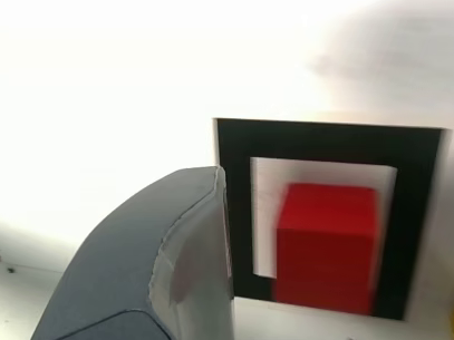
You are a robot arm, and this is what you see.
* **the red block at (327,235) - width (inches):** 1.5
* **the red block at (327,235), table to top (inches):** 1.6
